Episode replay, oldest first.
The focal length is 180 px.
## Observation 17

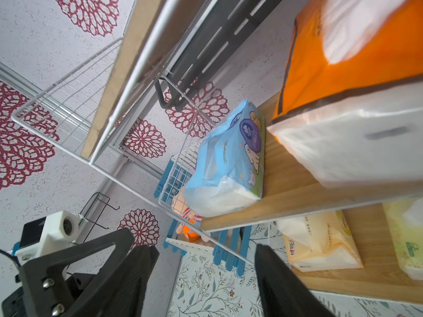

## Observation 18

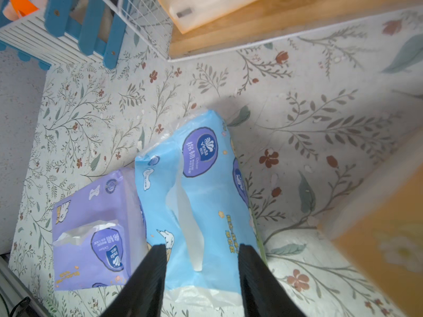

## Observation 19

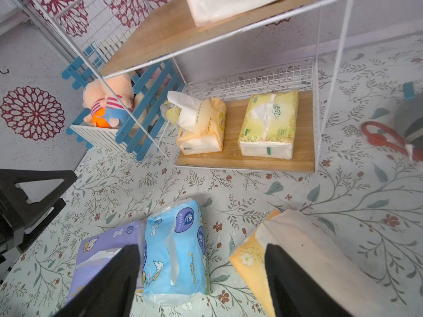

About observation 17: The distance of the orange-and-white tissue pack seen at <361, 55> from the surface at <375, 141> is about 40 millimeters.
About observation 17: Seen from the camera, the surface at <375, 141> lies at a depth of 95 millimeters.
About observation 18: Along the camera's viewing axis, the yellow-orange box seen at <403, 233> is 87 millimeters out.
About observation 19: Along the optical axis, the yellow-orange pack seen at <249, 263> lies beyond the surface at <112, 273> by 161 millimeters.
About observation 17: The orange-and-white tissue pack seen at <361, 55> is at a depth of 90 millimeters.
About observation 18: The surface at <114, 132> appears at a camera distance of 283 millimeters.
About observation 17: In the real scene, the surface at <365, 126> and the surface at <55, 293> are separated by 231 millimeters, point to point.
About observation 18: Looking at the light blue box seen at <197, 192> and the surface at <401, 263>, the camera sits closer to the surface at <401, 263>.
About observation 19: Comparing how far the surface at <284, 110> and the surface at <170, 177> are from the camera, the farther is the surface at <170, 177>.
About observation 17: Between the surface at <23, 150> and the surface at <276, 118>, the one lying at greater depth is the surface at <23, 150>.
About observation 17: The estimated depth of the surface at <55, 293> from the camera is 134 millimeters.
